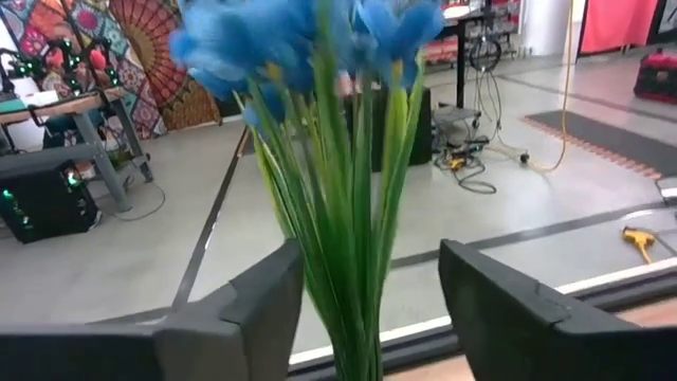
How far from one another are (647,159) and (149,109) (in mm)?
5043

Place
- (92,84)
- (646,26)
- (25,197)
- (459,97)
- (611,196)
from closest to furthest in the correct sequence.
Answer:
(611,196) → (25,197) → (92,84) → (459,97) → (646,26)

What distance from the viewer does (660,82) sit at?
9.829ft

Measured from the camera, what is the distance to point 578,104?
10.784 feet

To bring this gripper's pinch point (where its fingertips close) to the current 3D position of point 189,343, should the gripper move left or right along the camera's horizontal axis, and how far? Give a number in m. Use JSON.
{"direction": "left", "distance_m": 0.029}

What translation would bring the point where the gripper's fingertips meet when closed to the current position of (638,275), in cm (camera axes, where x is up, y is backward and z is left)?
(-5.7, -20.4, -26.4)

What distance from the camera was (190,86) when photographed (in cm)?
444.6

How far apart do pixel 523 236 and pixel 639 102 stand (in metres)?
2.500

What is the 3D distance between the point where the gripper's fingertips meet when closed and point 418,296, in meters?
1.487

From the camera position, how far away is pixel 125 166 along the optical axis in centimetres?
281.9

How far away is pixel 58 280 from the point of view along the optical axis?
193.8 centimetres

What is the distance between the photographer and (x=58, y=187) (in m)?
2.279

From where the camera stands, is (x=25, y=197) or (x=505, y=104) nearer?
(x=25, y=197)

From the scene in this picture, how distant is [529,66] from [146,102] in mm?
5316

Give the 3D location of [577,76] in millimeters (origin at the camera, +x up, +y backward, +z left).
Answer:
(1431, -4147, -2879)

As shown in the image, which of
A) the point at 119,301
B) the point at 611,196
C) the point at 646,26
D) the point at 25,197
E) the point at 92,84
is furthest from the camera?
the point at 646,26

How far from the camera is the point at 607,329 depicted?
55 millimetres

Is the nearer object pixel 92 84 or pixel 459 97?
pixel 92 84

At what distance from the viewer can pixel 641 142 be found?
7.953ft

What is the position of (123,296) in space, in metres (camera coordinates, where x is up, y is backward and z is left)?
(-0.526, -1.734, 1.115)

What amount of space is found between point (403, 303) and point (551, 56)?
17.572 feet

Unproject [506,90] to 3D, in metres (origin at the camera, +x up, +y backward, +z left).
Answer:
(1.231, -4.060, -1.961)

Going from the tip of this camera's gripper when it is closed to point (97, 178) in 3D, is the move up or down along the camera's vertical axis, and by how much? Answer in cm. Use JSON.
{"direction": "up", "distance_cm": 13.9}

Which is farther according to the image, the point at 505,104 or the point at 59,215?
the point at 505,104

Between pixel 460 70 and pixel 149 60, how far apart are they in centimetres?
365.6

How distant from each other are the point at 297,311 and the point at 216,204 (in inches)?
102.02

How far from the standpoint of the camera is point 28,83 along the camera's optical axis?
8.383 ft
